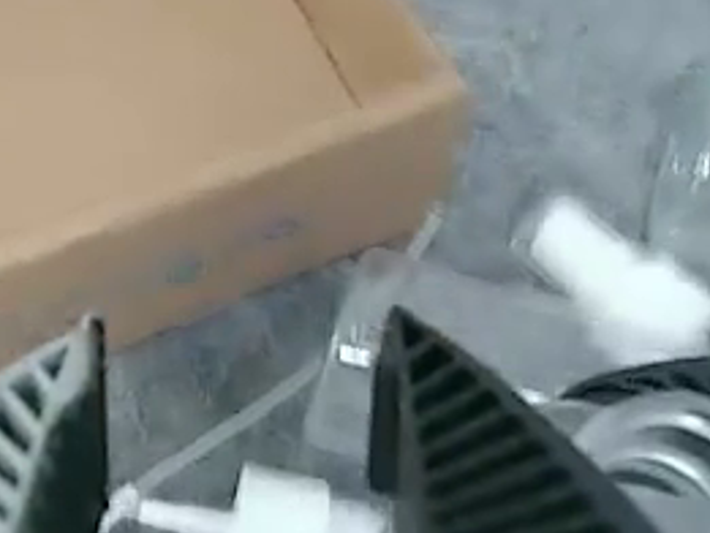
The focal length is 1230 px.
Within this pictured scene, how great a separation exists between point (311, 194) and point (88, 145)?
0.081m

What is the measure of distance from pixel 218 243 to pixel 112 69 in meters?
0.085

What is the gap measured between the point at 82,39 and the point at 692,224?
0.546 ft

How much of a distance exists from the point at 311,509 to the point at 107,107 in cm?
12.8

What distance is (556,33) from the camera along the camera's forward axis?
340mm

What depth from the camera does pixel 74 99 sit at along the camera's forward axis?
320 millimetres

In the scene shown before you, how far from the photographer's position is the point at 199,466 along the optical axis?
0.273 metres

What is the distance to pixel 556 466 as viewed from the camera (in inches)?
3.91

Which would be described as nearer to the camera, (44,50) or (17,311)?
(17,311)

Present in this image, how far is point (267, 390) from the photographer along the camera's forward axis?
283 mm

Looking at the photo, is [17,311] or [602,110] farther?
[602,110]

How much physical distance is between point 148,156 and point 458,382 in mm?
214

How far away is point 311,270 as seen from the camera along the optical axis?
298mm

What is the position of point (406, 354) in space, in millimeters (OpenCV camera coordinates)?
(5, 8, 118)

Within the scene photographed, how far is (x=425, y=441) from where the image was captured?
0.105 m

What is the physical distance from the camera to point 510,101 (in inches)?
12.96

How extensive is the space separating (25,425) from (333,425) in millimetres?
174

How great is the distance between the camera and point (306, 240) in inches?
11.09

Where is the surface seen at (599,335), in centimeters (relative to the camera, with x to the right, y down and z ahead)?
(5.5, 1.5, 28.5)

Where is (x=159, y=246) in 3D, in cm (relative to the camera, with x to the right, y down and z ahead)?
(-4.1, -0.4, 25.3)
